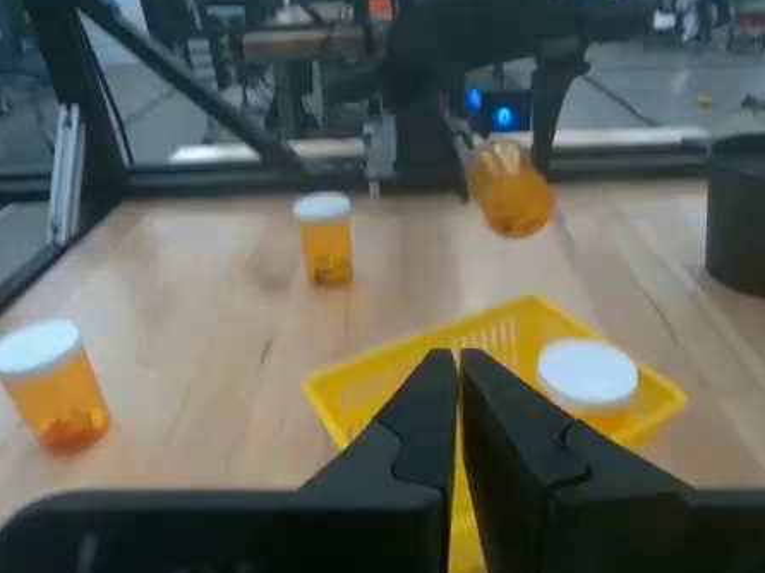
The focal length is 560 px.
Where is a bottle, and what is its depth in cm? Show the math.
Location: (506, 184)
Edges: (479, 204), (537, 171)
Size in pixels = √((537 - 479)² + (204 - 171)²) = 67 px
True size ≈ 3.9 cm
Distance from the camera = focal length × true size / size in pixels = 560 × 3.9 / 67 = 32.6 cm
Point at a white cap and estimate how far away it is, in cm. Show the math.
Location: (587, 374)
Edges: (537, 375), (637, 375)
Size in pixels = 637 - 537 = 100 px
True size ≈ 4.6 cm
Distance from the camera = focal length × true size / size in pixels = 560 × 4.6 / 100 = 25.8 cm
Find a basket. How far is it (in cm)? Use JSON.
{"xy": [510, 330], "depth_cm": 33.7}
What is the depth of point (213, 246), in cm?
54.3
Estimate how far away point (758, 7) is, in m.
4.33
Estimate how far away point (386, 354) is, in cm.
30.1
